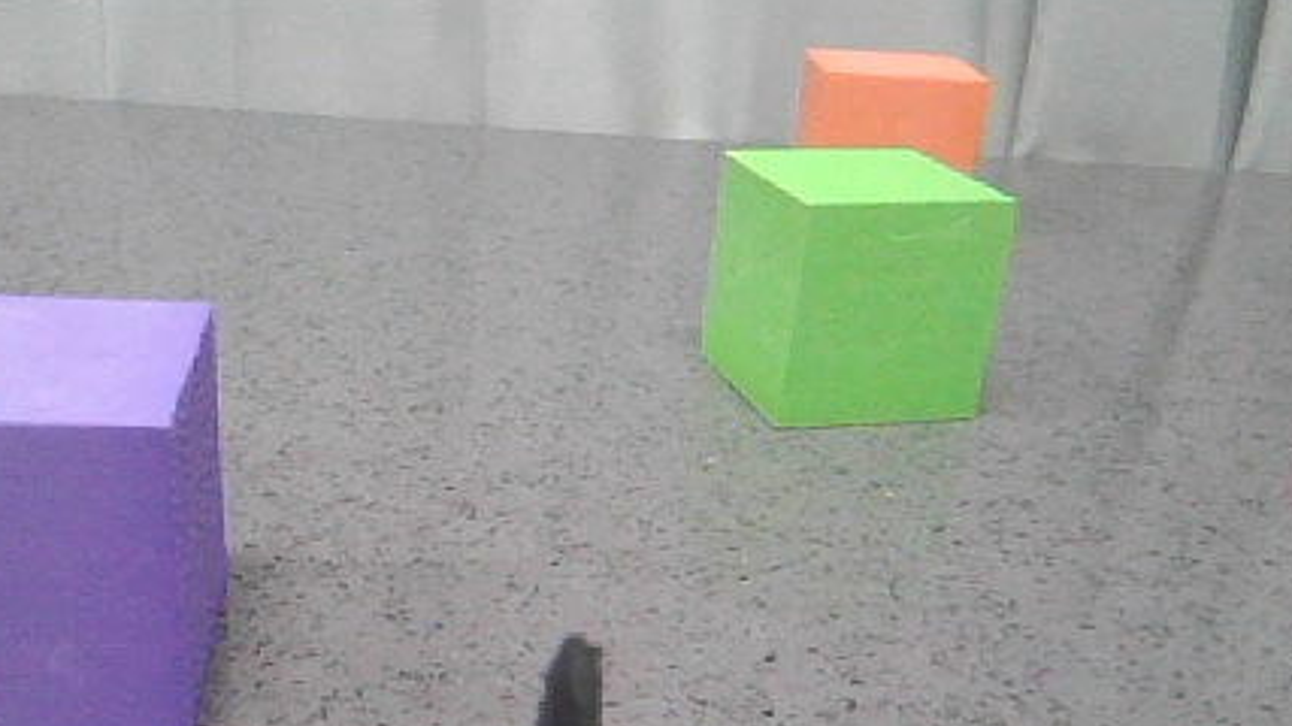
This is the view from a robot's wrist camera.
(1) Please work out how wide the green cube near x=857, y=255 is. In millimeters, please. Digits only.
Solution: 82
